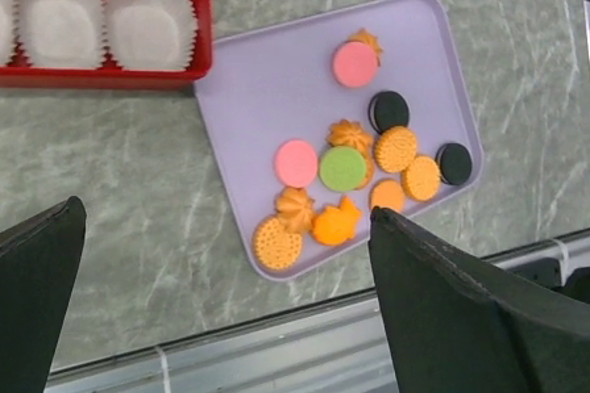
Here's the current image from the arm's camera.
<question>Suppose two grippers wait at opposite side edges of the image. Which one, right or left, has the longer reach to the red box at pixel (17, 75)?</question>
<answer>right</answer>
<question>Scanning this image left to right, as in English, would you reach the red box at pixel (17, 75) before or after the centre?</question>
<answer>before</answer>
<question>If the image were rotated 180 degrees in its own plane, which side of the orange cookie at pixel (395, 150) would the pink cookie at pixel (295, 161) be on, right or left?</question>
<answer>right</answer>
